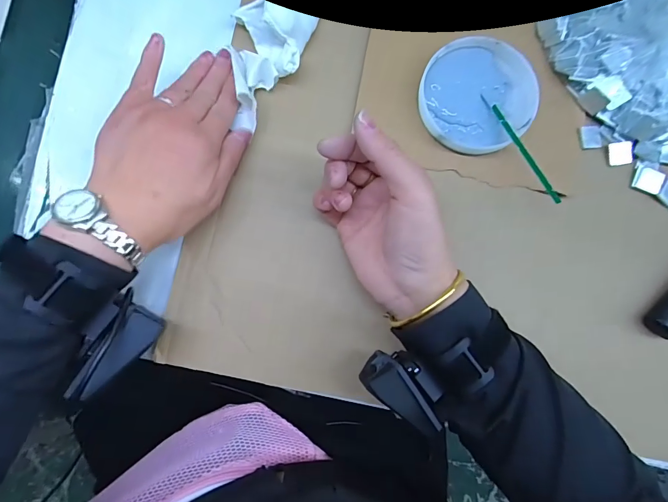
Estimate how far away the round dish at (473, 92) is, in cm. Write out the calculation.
Opposite edges: (418, 95), (539, 95)
Real size ≈ 10.8 cm
Size in the image = 539 - 418 = 121 px
Focal length ≈ 390 px
Distance from the camera = focal length · real size / size in the image = 390 · 10.8 / 121 = 34.8 cm
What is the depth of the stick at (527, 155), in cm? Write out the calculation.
Opposite edges: (491, 105), (559, 203)
Real size ≈ 10.0 cm
Size in the image = √((559 - 491)² + (203 - 105)²) = 119 px
Distance from the camera = focal length · real size / size in the image = 390 · 10.0 / 119 = 32.8 cm
